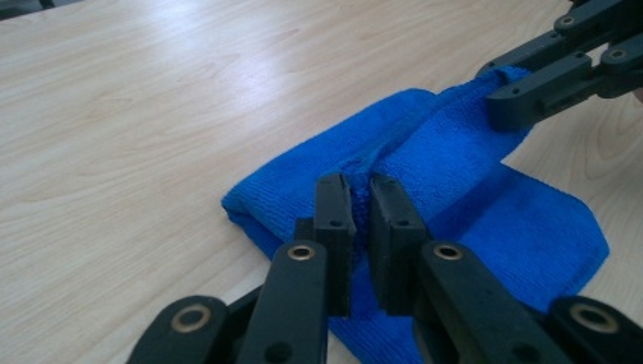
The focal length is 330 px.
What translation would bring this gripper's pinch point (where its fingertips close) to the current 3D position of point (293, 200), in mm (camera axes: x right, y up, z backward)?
(-24, -2, -48)

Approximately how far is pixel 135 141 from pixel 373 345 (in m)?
0.196

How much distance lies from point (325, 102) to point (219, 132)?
85mm

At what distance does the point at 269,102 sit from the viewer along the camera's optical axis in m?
0.255

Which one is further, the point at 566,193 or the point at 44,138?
the point at 44,138

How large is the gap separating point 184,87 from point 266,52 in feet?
0.268

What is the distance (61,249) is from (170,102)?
0.411 ft

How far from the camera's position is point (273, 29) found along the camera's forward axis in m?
0.325

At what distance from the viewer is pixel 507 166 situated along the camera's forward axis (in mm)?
212

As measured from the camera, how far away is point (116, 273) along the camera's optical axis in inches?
6.51

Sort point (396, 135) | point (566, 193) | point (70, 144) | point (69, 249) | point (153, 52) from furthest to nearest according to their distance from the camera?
point (153, 52) > point (70, 144) > point (566, 193) > point (69, 249) > point (396, 135)

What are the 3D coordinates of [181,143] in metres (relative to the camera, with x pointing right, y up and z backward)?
(-0.096, 0.026, -0.223)

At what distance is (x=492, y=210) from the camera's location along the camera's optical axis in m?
0.194

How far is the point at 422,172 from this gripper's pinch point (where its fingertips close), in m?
0.029

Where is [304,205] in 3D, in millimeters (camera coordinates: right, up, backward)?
(-9, -11, -158)

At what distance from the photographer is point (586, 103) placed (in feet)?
0.908

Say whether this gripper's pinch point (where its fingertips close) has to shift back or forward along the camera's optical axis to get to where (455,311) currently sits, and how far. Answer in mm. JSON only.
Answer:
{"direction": "back", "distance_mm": 62}

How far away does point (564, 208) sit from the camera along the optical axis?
0.628 feet

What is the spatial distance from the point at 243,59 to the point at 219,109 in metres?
0.070

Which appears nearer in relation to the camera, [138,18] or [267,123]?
[267,123]

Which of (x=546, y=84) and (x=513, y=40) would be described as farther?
(x=513, y=40)

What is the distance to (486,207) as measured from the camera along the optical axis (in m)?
0.195

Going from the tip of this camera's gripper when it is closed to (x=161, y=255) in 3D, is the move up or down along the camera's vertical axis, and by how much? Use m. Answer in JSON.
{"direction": "down", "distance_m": 0.031}

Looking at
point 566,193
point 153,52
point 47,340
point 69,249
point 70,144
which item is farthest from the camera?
point 153,52

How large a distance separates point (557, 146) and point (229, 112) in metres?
0.245

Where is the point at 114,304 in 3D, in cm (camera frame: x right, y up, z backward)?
(-9.9, -5.8, -15.6)

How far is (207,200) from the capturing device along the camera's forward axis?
0.196m
